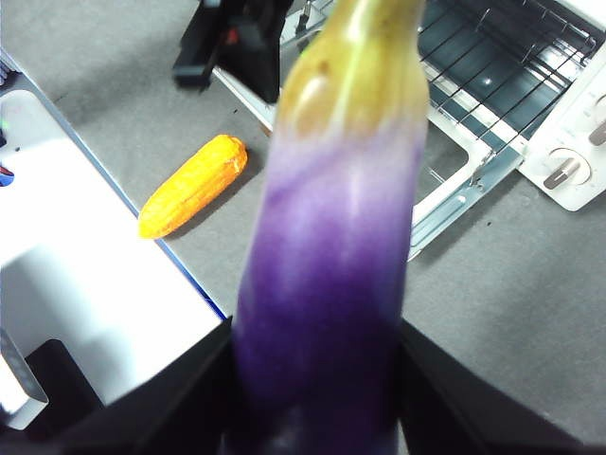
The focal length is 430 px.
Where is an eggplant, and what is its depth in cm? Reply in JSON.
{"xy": [331, 245], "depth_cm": 8.4}
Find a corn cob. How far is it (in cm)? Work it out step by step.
Position in the image: (194, 185)
Edges: (139, 235), (242, 142)
Apparent span = √((242 − 139)² + (235 − 142)²) = 139 px
Real span ≈ 13.9 cm
Depth = focal length × real span / apparent span = 430 × 13.9 / 139 = 43.0 cm
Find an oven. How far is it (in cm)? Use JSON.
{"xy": [568, 142], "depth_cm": 34.6}
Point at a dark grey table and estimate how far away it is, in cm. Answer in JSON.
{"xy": [511, 313], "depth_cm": 40.3}
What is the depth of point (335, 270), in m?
0.09
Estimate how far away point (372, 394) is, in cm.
9.1
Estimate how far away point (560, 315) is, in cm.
40.0
